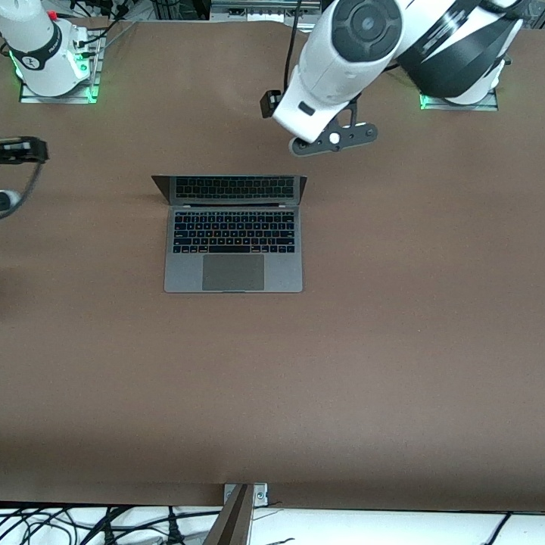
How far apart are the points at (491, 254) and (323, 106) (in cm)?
70.1
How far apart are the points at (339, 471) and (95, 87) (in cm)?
107.9
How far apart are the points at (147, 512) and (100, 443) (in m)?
0.163
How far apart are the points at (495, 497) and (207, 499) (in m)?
0.560
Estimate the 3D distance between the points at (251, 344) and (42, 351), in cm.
44.5
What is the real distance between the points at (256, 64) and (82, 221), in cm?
59.7
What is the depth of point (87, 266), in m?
1.108
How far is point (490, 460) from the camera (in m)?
0.980
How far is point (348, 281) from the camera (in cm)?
110.2
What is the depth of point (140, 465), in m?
0.976
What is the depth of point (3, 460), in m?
0.979
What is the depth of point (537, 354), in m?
1.045
